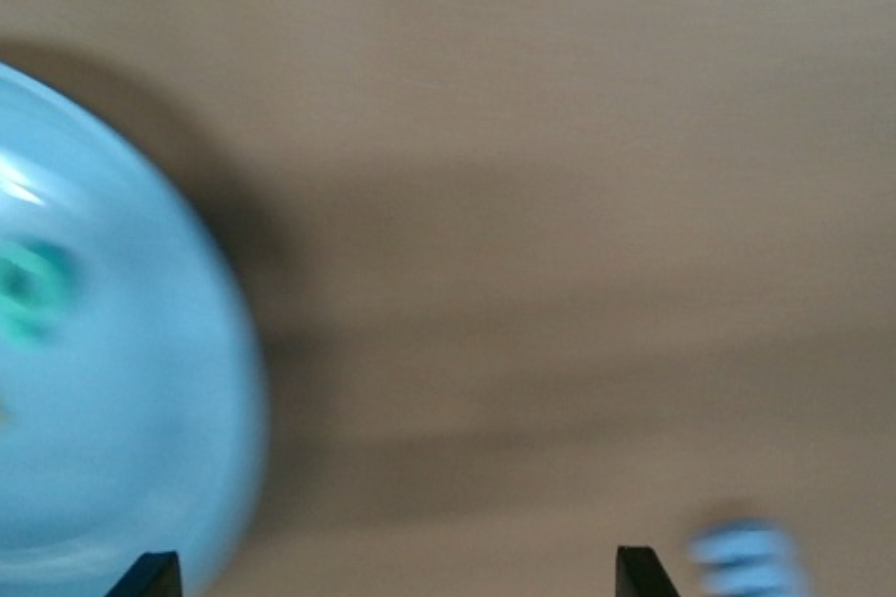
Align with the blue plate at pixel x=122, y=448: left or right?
Left.
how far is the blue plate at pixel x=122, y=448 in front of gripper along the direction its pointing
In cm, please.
It's 7 centimeters.
